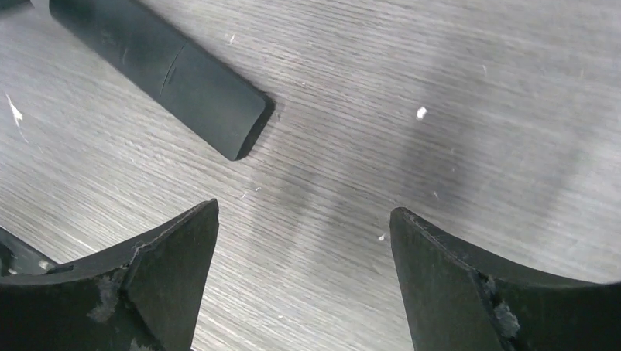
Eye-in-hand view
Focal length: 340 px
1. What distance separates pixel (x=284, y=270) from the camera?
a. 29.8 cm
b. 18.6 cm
b. 18.6 cm
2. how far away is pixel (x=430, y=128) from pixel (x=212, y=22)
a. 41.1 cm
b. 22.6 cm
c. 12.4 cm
c. 12.4 cm
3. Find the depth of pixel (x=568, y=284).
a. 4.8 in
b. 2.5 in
b. 2.5 in
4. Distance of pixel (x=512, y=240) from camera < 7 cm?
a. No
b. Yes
a. No
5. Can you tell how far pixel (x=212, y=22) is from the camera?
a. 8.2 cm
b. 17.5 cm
b. 17.5 cm
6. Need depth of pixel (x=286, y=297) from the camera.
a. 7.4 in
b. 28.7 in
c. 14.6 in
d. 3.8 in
a. 7.4 in
